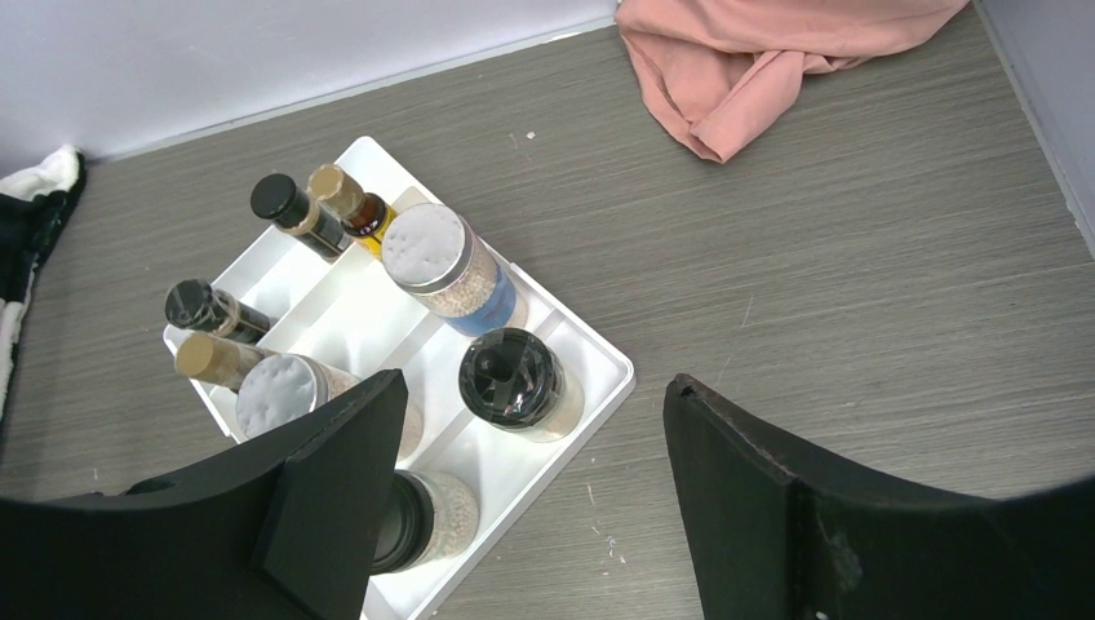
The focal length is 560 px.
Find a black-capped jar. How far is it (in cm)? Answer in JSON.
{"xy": [203, 309], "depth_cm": 42.9}
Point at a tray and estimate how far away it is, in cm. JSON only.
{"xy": [355, 323], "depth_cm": 51.2}
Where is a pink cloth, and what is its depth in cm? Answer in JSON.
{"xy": [723, 52], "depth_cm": 47.3}
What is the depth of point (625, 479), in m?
0.420
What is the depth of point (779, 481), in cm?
7.7
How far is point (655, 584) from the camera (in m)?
0.395
